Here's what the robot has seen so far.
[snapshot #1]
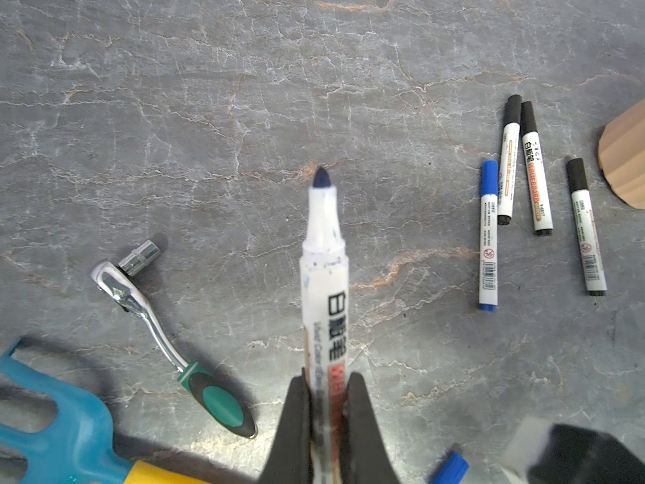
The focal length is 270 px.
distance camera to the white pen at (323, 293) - 2.7 inches
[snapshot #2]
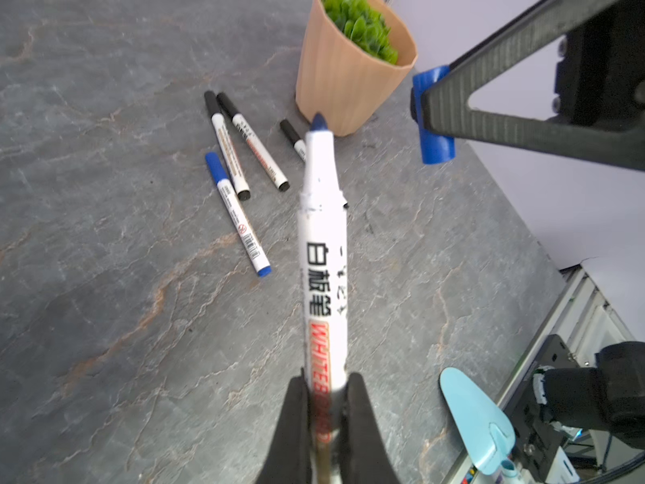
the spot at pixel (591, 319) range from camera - 19.4 inches
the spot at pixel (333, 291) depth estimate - 2.8 inches
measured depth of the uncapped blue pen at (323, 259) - 2.7 inches
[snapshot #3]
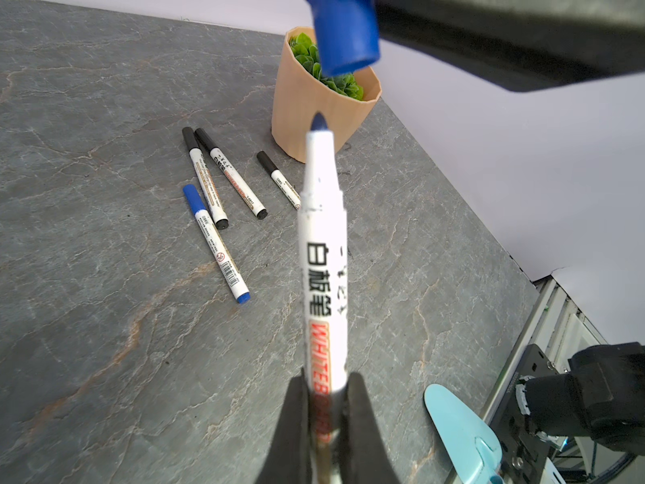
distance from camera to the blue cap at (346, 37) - 2.2 inches
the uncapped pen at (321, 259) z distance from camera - 2.7 inches
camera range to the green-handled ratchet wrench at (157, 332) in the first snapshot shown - 7.2 inches
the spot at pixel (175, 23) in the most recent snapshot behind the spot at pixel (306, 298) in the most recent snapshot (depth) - 14.5 inches
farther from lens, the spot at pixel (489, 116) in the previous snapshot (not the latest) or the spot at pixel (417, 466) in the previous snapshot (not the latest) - the spot at pixel (417, 466) in the previous snapshot (not the latest)
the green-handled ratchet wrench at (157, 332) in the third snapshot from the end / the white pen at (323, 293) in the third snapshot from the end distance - 6.5 inches
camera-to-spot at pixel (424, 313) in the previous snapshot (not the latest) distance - 13.3 inches
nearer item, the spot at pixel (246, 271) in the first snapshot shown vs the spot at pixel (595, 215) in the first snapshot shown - the spot at pixel (246, 271) in the first snapshot shown
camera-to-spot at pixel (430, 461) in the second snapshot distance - 10.7 inches
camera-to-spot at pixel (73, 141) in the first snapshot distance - 8.2 inches
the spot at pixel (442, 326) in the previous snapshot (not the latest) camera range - 13.5 inches
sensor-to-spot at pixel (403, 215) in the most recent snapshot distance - 18.0 inches
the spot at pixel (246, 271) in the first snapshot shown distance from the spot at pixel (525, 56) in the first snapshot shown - 15.3 inches
